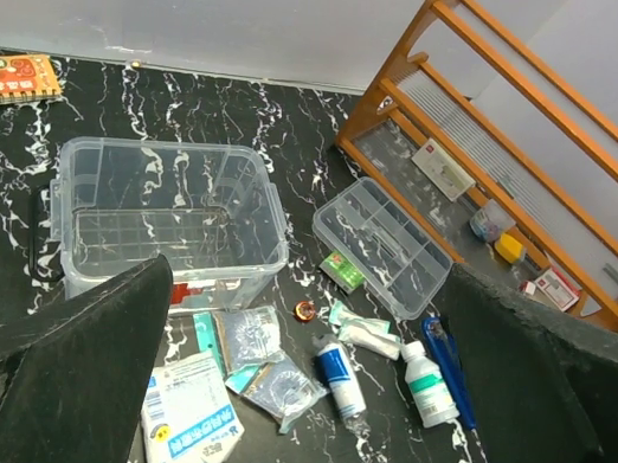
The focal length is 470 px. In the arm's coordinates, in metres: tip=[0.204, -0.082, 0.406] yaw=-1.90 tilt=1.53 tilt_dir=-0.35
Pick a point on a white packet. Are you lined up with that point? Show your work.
White packet: at (192, 425)
Spot straight below the gripper: (131, 457)
Offset right in the image ≈ 0.049 m
Offset up in the image ≈ 0.030 m
Image right, in the arm's axes = (cos(yaw), sin(yaw)) = (cos(-1.90), sin(-1.90)) = (-0.323, -0.946)
Image up, in the arm's axes = (-sin(yaw), cos(yaw)) = (0.946, -0.323)
Move = offset right × image right + offset up × image up = 0.049 × (-0.323, -0.946) + 0.030 × (0.946, -0.323) = (0.013, -0.056) m
Target = tip + move = (0.204, -0.082) + (0.013, -0.056) = (0.217, -0.138) m
Length of the move = √(0.013² + (-0.056)²) = 0.057 m
Lined up (within 0.02 m)? 0.057 ≥ 0.02, so no
